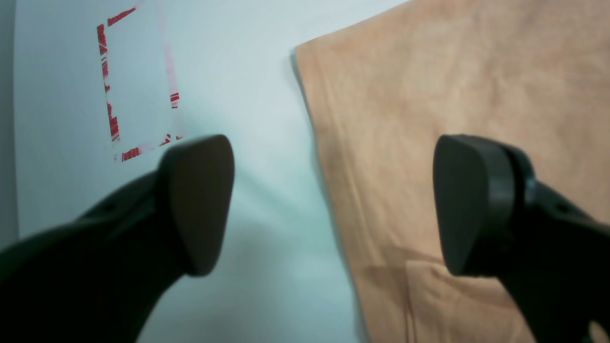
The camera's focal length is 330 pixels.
* **range to the spot at pixel (370, 305) (cm):** 20.8
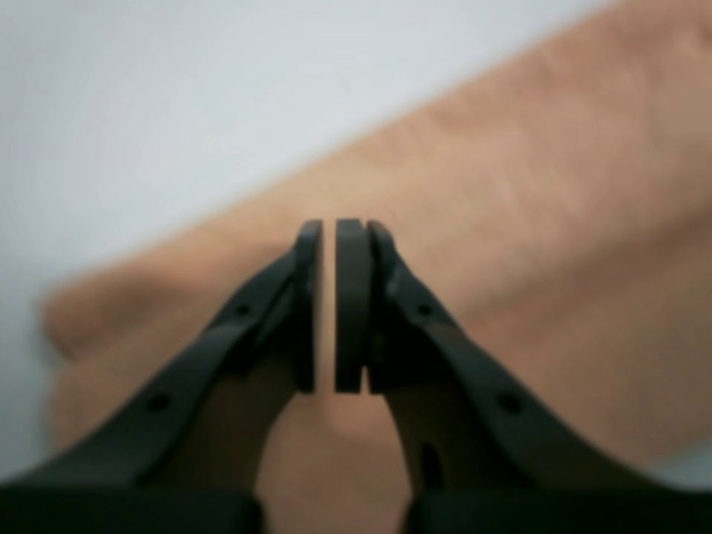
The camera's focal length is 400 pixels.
* **range to the spot at pixel (306, 47) (cm):** 18.9
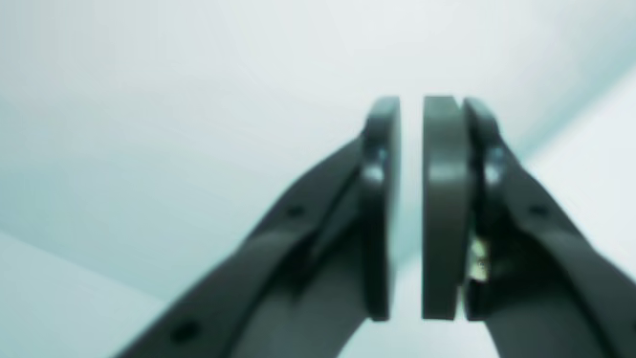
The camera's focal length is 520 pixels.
* **range to the spot at pixel (326, 94) (cm):** 56.9
